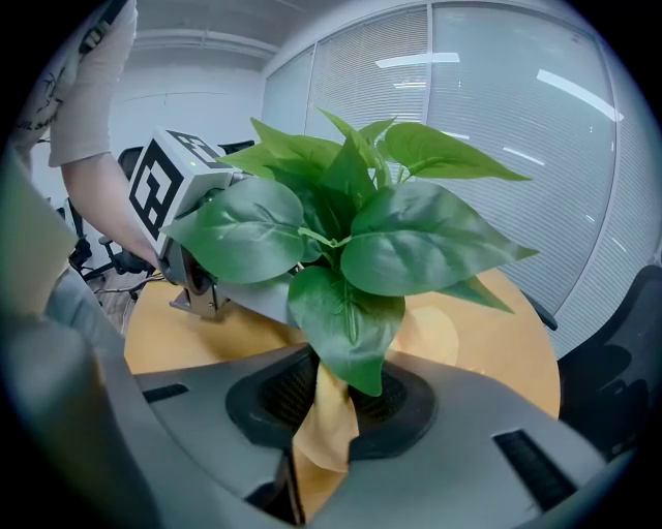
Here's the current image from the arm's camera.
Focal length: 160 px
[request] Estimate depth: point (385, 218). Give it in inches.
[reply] 3.4 in
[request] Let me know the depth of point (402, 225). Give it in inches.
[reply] 3.2 in
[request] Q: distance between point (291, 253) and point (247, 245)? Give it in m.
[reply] 0.027 m
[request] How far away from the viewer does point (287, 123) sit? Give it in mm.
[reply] 1350 mm
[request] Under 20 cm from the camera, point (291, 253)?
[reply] Yes
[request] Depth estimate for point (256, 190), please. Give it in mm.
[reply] 84 mm
